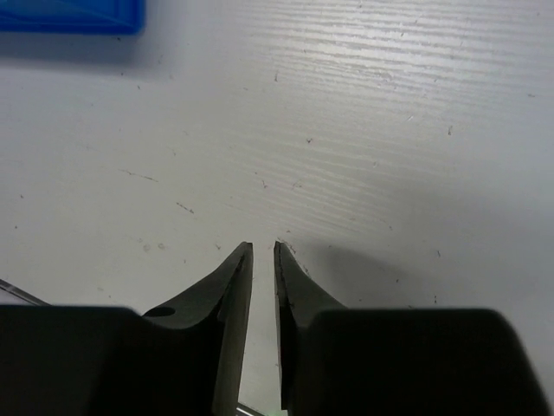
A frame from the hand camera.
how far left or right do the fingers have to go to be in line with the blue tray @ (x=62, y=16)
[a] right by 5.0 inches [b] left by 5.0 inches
[b] left by 5.0 inches
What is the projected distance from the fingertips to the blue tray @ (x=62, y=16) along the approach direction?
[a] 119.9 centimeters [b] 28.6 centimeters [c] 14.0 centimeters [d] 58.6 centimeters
[c] 14.0 centimeters
